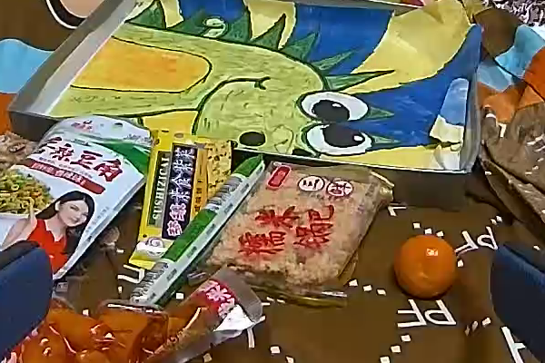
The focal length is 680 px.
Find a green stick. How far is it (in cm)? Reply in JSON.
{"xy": [214, 230], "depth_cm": 38.2}
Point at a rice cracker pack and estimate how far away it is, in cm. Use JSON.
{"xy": [301, 225], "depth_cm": 37.6}
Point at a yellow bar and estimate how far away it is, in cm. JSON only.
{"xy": [178, 189], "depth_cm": 41.5}
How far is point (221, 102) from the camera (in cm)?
57.1
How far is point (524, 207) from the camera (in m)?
0.40
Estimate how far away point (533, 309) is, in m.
0.11
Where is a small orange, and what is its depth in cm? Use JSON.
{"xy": [425, 263], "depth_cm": 34.6}
